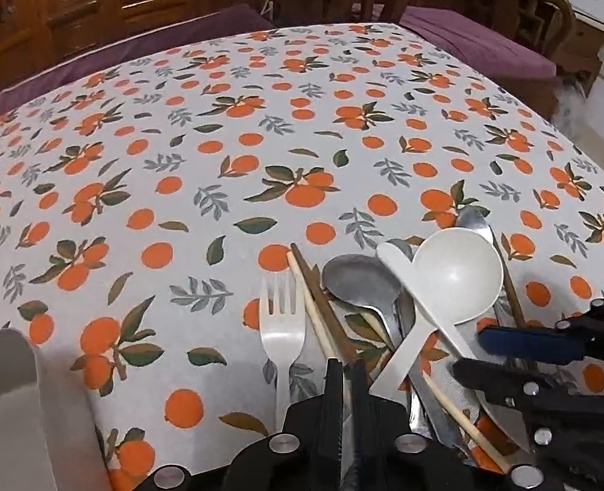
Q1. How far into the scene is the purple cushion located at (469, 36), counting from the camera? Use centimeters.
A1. I'd estimate 86.1 centimeters.

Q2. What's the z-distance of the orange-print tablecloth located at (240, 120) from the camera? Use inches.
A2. Looks like 13.1 inches.

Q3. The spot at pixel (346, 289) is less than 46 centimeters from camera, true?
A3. yes

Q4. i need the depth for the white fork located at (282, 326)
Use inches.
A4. 7.8 inches.

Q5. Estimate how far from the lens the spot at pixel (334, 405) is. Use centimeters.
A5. It's roughly 9.6 centimeters from the lens.

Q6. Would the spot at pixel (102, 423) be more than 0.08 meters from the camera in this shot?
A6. yes

